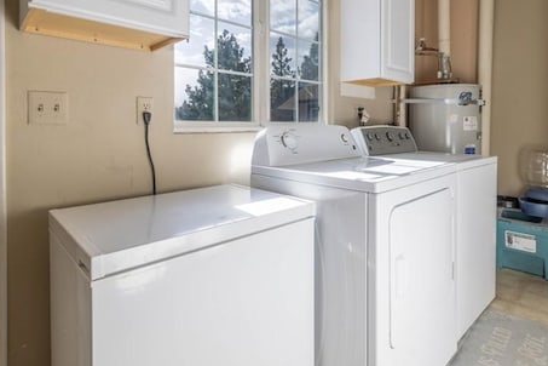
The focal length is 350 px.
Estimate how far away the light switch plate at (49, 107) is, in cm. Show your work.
Edges: (27, 107), (67, 107)
Real size ≈ 14.2 cm
Size in the image = 67 − 27 = 40 px
Distance from the camera = focal length × real size ÷ size in the image = 350 × 14.2 ÷ 40 = 124.2 cm
